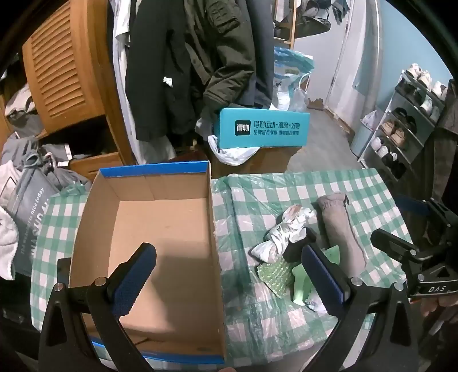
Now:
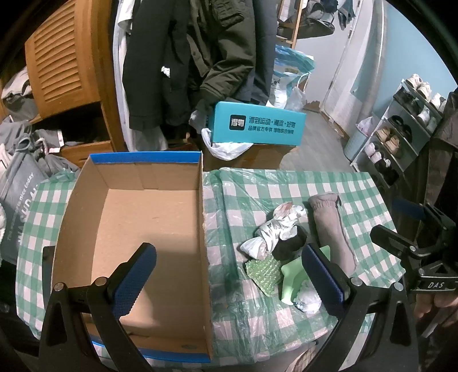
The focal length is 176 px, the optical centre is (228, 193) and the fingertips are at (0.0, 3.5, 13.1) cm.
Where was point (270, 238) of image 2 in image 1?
[280, 241]
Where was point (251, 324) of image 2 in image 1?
[264, 325]
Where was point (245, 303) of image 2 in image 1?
[258, 305]
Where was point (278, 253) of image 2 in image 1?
[289, 256]
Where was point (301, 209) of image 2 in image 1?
[309, 211]
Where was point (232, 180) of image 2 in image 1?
[241, 186]
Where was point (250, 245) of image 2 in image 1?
[261, 249]
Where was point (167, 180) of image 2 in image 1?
[177, 190]
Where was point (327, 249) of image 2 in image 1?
[337, 249]
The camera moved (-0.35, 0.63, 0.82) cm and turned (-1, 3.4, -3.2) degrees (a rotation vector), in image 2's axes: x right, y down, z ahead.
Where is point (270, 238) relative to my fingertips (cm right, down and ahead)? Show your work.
Same point in image 1: (280, 241)
Lens distortion: small
Corrected for the turn = (280, 241) rotated by (1, -3.4, 3.2) degrees = (266, 239)
Parallax in x = 266 − 270 = -4 px, too small to triangulate
Estimated depth ≈ 27.6 cm
Right of the camera ≈ 6.9 cm
Down from the camera ≈ 7.4 cm
Offset = (right, down, depth) − fingertips = (6.9, 7.4, 27.6) − (0.0, 3.5, 13.1) = (6.9, 3.9, 14.5) cm
Between the fingers? no
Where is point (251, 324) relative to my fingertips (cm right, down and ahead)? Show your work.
Same point in image 1: (264, 325)
Lens distortion: too large to triangulate
Estimated depth ≈ 22.4 cm
Right of the camera ≈ 3.8 cm
Down from the camera ≈ 21.2 cm
Offset = (right, down, depth) − fingertips = (3.8, 21.2, 22.4) − (0.0, 3.5, 13.1) = (3.8, 17.7, 9.3) cm
Between the fingers? no
